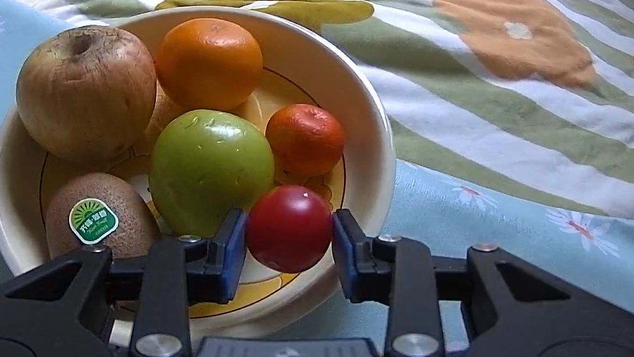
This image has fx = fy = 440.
Which direction, right or left, is a sideways-moving arm going if it passes over the red cherry tomato located at (290, 221) before the kiwi?
[1] right
[2] left
2
Which sits closer to the frame's left border: the kiwi or the red cherry tomato located at (290, 221)?
[1] the red cherry tomato
[2] the kiwi
2
